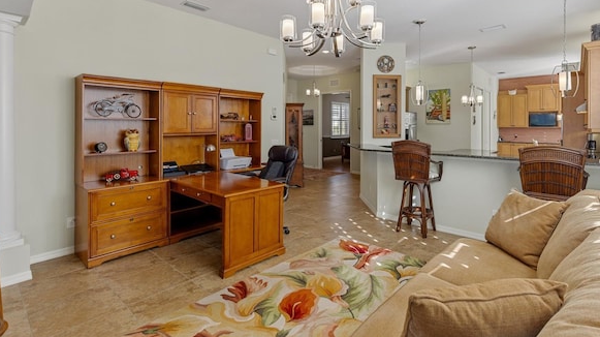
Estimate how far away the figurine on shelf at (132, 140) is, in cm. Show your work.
Edges: (131, 129), (131, 151)
True size ≈ 25.7 cm
Apparent size = 151 − 129 = 22 px
Focal length ≈ 320 px
Depth = focal length × true size / apparent size = 320 × 25.7 / 22 = 373.8 cm
